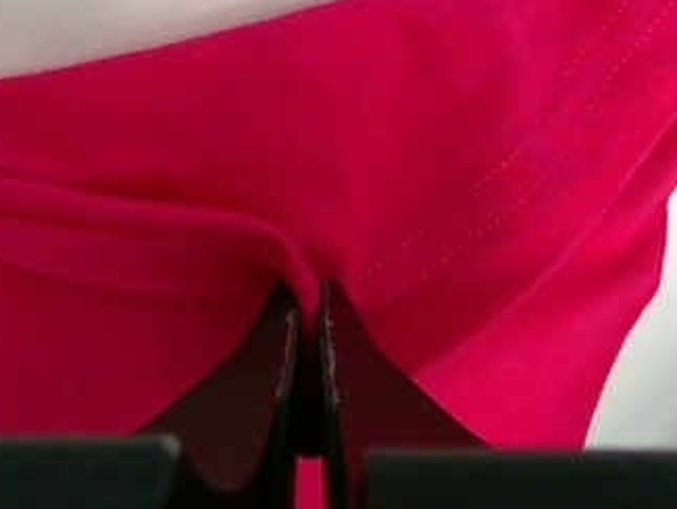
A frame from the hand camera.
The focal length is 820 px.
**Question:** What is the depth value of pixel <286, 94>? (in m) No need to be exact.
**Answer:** ~0.14m

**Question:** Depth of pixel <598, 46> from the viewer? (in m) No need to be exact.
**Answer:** ~0.16m

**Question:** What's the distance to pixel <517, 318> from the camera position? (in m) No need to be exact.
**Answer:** ~0.17m

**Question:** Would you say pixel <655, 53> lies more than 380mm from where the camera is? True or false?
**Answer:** false

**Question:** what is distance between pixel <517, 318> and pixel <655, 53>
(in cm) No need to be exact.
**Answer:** ~6cm

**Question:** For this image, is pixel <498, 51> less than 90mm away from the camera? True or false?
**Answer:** false

